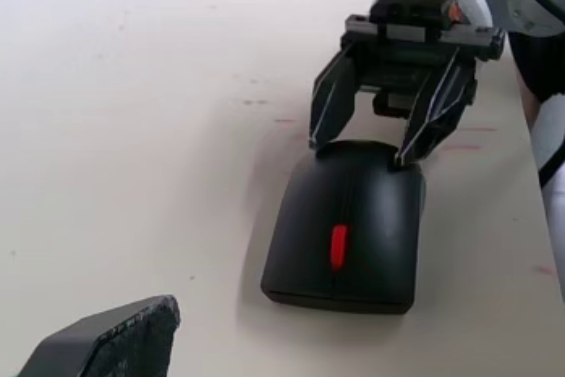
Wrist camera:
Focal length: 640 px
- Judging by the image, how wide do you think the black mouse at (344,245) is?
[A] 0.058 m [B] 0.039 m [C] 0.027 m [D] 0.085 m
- [A] 0.058 m
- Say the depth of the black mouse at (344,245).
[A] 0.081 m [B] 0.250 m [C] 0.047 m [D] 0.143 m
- [B] 0.250 m
